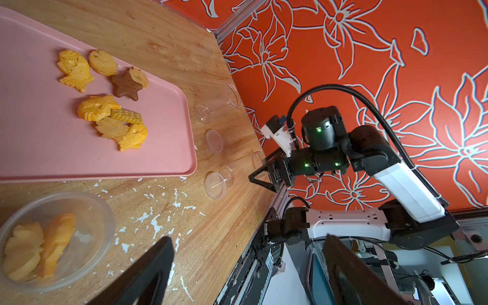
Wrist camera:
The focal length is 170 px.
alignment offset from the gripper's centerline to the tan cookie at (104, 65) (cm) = left by 25.2, up by 7.4
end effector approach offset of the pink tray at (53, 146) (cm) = 13.9
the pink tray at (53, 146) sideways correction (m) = left by 0.256
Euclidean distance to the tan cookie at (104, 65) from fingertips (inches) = 14.8
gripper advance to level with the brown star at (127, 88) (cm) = 27.0
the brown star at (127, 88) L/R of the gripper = left
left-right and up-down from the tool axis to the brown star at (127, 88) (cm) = left by 22.3, up by 3.7
